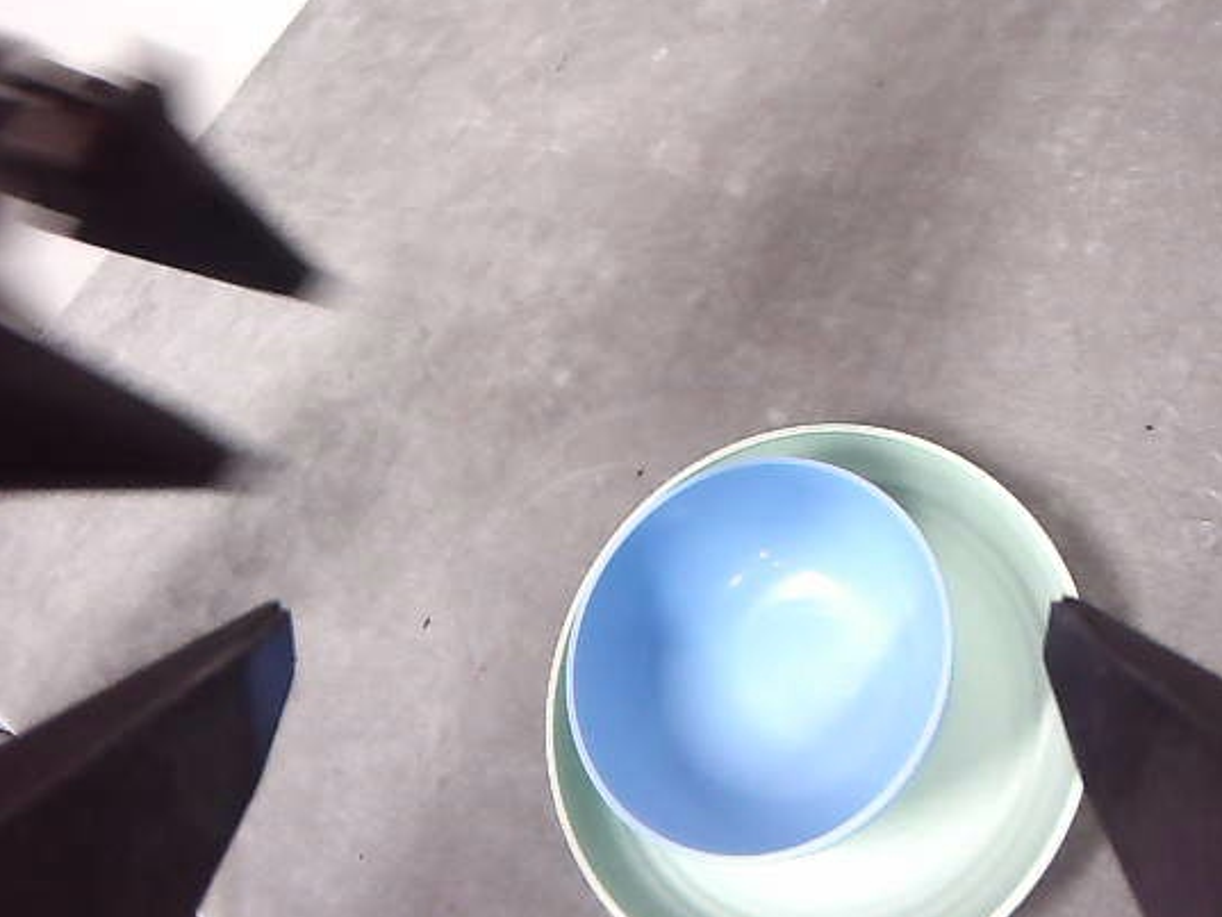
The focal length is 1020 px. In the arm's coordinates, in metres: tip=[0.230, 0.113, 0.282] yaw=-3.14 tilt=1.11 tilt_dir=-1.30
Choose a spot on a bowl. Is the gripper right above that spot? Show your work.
Bowl: at (758, 645)
Going straight down, the gripper lands: below the image
Gap right in the image: about -0.086 m
Gap up in the image: about 0.115 m
Image right, in the arm's axes = (cos(yaw), sin(yaw)) = (cos(-3.14), sin(-3.14)) = (-1.000, -0.002)
Image up, in the arm's axes = (-sin(yaw), cos(yaw)) = (0.002, -1.000)
Move = gap right * image right + gap up * image up = -0.086 * (-1.000, -0.002) + 0.115 * (0.002, -1.000) = (0.086, -0.115) m
New position = tip + move = (0.230, 0.113) + (0.086, -0.115) = (0.316, -0.002) m
Distance to move = sqrt(0.086^2 + (-0.115)^2) = 0.144 m
Lined up (within 0.02 m)? 0.144 >= 0.02, so no
